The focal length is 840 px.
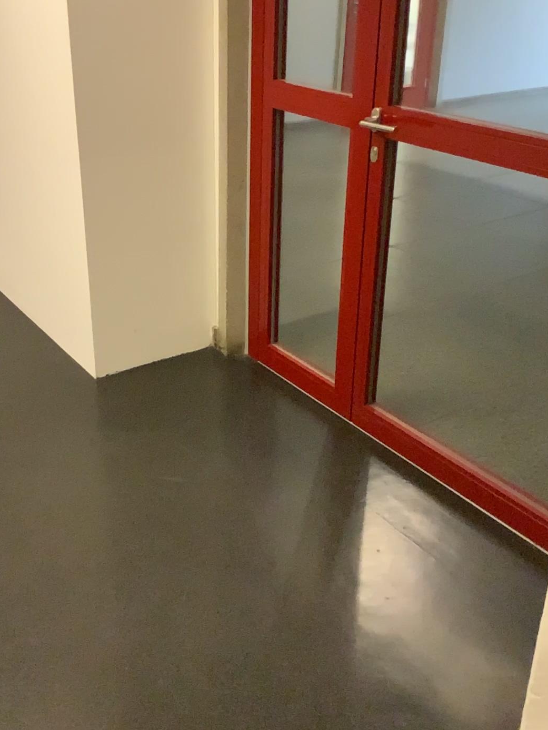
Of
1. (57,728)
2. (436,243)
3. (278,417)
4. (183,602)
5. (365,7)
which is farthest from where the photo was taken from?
(436,243)

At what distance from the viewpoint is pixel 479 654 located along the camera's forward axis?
2017 millimetres

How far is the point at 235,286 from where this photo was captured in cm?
327

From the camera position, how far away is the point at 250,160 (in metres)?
2.94

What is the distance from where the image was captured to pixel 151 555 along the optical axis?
7.54 ft

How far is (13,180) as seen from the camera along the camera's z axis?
3336mm

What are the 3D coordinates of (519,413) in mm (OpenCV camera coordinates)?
(871, 169, 3019)

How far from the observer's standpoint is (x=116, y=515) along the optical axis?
2.44m

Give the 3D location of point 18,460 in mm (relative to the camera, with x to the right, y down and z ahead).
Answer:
(-817, 304, 2672)

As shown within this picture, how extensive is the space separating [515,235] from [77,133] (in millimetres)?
2870

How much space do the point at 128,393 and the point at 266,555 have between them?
102cm

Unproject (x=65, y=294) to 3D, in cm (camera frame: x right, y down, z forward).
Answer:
(-82, -28, 327)

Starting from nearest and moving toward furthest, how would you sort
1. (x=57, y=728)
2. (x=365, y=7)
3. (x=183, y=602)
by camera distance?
1. (x=57, y=728)
2. (x=183, y=602)
3. (x=365, y=7)

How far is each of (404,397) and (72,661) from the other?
1570 millimetres

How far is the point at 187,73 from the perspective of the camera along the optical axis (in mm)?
2905

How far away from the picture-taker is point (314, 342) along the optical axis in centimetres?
362

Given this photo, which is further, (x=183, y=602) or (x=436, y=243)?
(x=436, y=243)

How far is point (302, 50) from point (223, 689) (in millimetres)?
2338

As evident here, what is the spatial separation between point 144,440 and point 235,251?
2.79 ft

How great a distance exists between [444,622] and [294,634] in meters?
0.37

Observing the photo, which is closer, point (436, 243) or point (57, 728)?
point (57, 728)

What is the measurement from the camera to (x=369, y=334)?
276 centimetres

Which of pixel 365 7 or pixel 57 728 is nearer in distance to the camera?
pixel 57 728
